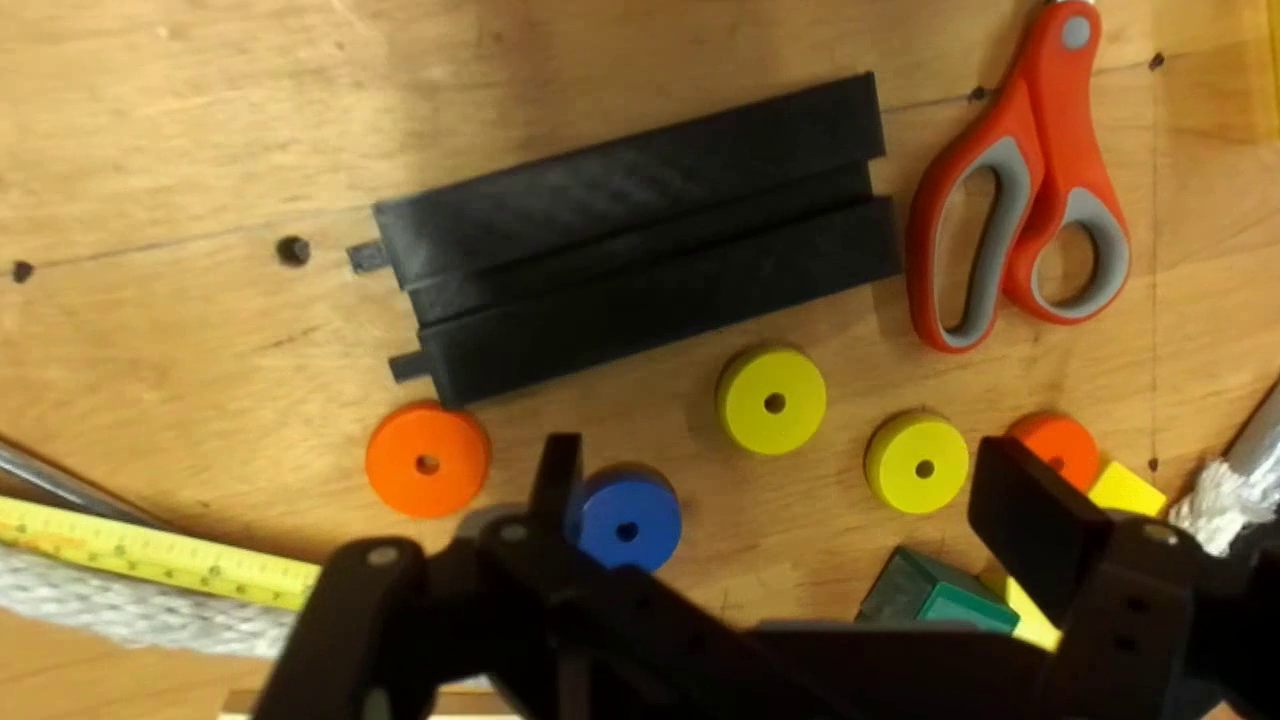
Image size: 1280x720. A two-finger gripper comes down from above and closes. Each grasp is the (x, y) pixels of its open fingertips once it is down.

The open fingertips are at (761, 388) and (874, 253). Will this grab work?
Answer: No

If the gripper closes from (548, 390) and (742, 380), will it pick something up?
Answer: No

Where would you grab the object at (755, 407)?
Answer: [[711, 461], [820, 326]]

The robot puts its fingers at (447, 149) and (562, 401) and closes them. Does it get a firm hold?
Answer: Yes

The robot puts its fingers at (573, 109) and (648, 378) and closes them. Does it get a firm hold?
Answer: Yes

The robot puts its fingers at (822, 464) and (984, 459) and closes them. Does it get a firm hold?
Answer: Yes

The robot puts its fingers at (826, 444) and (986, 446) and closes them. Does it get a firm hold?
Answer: Yes

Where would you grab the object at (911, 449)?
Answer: [[859, 521], [955, 388]]

